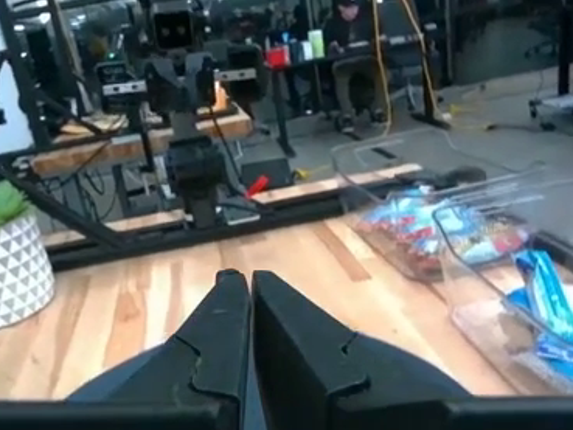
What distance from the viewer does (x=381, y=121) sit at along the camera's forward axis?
16.952 ft

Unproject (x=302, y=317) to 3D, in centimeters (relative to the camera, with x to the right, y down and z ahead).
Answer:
(0.2, 1.6, 8.3)

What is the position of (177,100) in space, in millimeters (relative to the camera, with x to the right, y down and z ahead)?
(-112, -118, 507)

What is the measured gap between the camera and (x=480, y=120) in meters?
4.70

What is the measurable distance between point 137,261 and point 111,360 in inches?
9.71

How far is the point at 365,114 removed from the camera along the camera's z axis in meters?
5.18

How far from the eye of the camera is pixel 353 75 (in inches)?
194.65

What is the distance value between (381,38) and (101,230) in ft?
14.46

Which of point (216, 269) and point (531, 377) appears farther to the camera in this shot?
point (216, 269)

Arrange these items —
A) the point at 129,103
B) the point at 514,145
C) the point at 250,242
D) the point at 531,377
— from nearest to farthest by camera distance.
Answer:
the point at 531,377, the point at 129,103, the point at 250,242, the point at 514,145

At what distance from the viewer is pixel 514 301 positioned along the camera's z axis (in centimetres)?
48.2

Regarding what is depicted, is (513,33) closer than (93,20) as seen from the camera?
No

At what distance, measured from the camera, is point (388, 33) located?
187.49 inches

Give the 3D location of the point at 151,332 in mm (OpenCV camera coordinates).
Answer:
(-148, 129, 540)

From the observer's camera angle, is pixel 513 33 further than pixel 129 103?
Yes

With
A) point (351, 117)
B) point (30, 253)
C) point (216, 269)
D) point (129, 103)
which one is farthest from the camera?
point (351, 117)

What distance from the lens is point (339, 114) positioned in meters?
5.10

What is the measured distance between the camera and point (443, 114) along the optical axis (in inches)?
198.44

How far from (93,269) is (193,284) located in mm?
189

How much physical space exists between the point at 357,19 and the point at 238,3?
1093mm

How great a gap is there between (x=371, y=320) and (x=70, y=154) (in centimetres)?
143.0

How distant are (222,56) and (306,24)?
4.46 m

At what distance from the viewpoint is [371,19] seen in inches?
182.12
